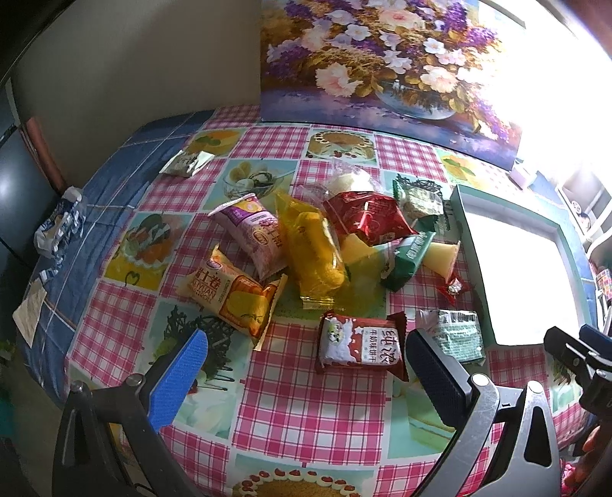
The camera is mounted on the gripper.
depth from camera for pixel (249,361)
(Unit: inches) 7.6 in
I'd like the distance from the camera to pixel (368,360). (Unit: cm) 16.9 cm
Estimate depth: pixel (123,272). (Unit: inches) 9.5 in
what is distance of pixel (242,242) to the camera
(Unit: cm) 22.5 cm
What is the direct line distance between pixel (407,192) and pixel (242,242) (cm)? 21.3 cm
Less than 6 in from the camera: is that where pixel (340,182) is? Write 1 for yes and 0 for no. 0
